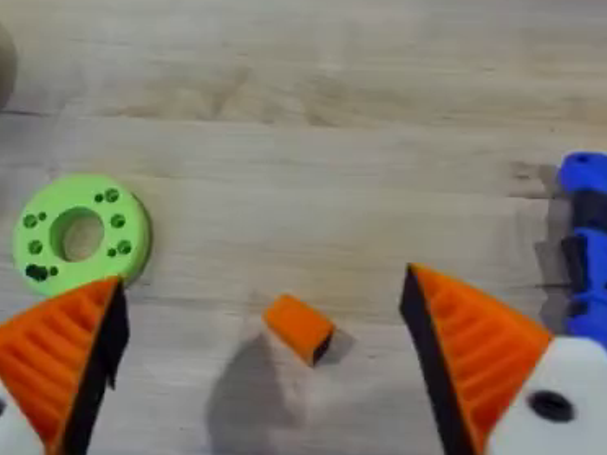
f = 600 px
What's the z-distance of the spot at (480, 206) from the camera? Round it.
about 41 cm
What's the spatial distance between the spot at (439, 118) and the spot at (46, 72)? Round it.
about 30 cm
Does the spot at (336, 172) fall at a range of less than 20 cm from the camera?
no
